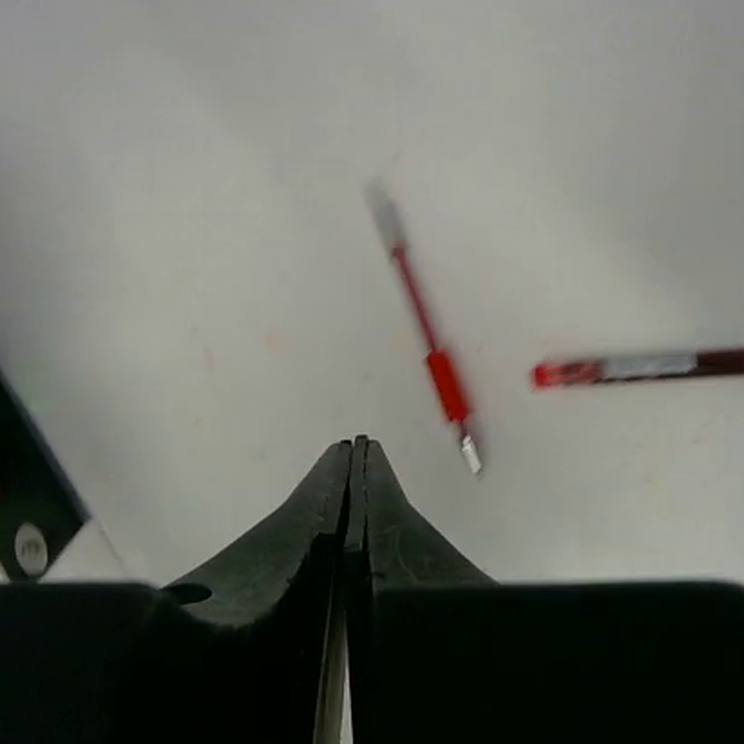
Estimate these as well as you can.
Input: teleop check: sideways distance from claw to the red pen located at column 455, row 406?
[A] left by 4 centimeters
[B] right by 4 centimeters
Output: B
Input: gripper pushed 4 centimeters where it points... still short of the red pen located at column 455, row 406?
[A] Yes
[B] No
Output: A
